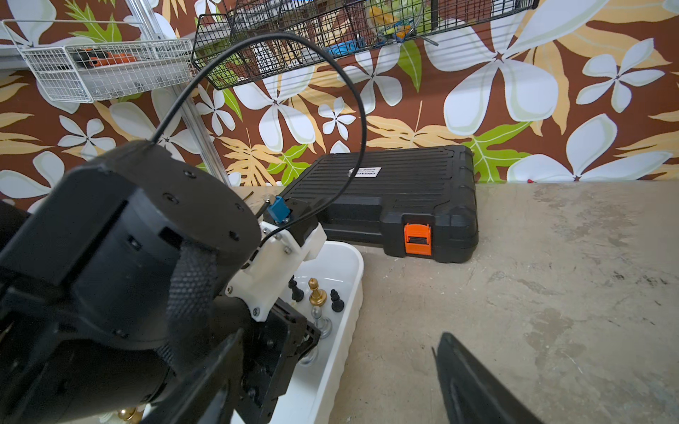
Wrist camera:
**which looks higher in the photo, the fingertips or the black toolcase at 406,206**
the black toolcase at 406,206

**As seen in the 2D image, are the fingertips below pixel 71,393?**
no

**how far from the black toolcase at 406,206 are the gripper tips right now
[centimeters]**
28.2 centimeters

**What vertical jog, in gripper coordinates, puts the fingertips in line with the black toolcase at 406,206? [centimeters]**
down 6.4 centimeters

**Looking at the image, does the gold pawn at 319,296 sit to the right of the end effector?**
no

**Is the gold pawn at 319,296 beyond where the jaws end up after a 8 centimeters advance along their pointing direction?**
yes

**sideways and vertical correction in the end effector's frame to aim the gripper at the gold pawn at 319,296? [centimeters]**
left 2.8 centimeters, down 16.0 centimeters

